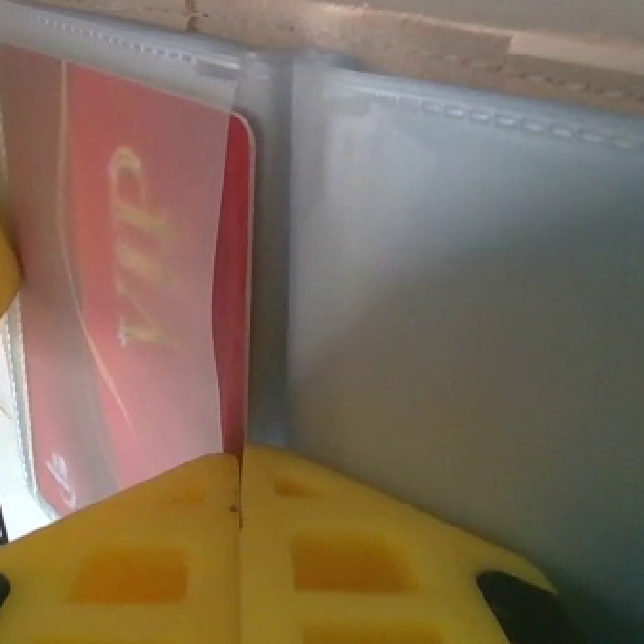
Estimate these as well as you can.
Does the robot need to move its hand up or down, as its camera sees things, to point at the red credit card @ (132, 176)? Use a full sentence.

To point straight at the red credit card @ (132, 176), the robot's hand shifts in its camera picture up.

What is the forward (approach-axis) distance from the jaw tips to the red credit card @ (132, 176) (centimeters)? Use a full sentence.

The gripper's remaining advance to be level with the red credit card @ (132, 176) is 2.0 cm.

What's the left-right separation from the fingertips to the red credit card @ (132, 176) (centimeters)? Use a full sentence.

The off-center distance of the red credit card @ (132, 176) from the gripper centerline is 1.4 cm left.

